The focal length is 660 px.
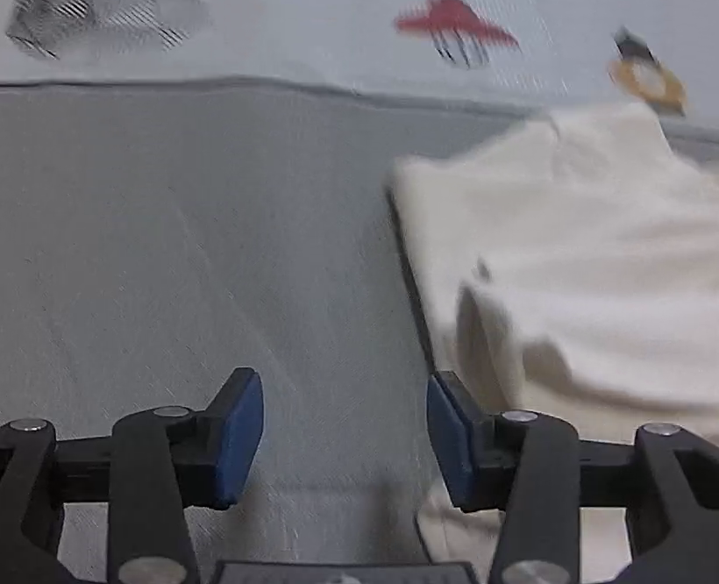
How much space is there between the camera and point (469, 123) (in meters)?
0.344

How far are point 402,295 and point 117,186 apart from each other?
5.50 inches

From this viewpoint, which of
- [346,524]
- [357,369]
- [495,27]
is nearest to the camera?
[346,524]

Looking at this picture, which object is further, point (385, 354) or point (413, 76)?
point (413, 76)

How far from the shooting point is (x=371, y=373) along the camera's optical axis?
0.265 m

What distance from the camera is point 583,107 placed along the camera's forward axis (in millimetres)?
369

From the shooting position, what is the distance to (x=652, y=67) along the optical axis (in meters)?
0.405

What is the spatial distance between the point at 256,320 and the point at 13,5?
0.261m

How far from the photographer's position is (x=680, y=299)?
0.285 m

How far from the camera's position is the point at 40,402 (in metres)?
0.234

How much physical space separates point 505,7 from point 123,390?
1.121ft

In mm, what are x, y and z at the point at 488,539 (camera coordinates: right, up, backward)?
(48, -94, -232)

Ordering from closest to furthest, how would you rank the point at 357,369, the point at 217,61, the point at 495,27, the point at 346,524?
1. the point at 346,524
2. the point at 357,369
3. the point at 217,61
4. the point at 495,27

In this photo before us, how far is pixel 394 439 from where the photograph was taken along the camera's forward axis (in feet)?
0.831

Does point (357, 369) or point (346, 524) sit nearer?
point (346, 524)

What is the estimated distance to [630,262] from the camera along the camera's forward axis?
293mm

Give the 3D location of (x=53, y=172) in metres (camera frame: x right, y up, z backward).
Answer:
(-0.146, 0.055, -0.285)

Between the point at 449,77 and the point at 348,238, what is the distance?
131 millimetres

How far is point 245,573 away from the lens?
64mm

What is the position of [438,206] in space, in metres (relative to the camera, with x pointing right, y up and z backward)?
(0.035, 0.038, -0.290)

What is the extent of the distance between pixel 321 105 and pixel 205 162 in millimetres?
71

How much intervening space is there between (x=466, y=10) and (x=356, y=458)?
0.297 metres

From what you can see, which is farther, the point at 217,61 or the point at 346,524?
the point at 217,61
